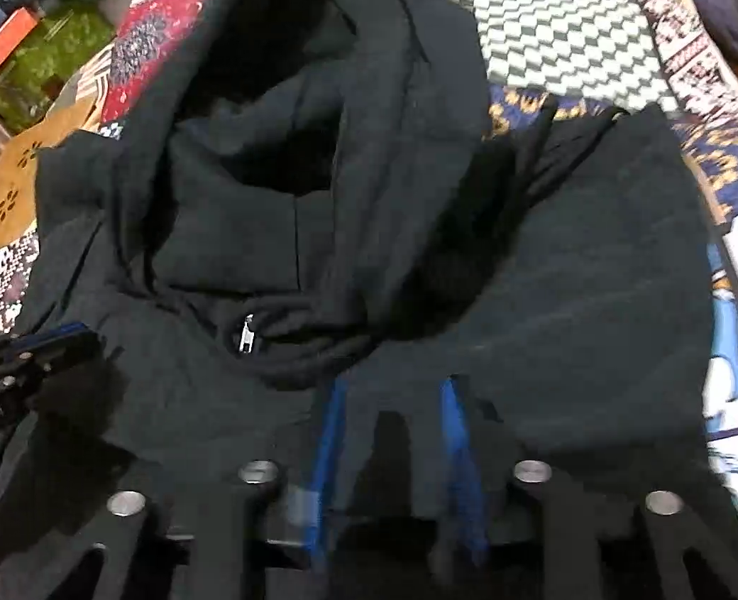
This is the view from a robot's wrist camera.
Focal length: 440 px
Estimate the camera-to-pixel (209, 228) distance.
Approx. 19.0 centimeters
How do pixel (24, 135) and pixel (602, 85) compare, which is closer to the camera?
Pixel (602, 85)
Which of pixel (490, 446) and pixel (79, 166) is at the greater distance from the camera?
Pixel (79, 166)
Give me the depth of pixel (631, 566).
Approx. 5.3 centimeters
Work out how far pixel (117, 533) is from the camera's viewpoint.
Approx. 5.6 centimeters
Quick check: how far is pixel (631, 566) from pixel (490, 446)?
Approx. 3.9 centimeters
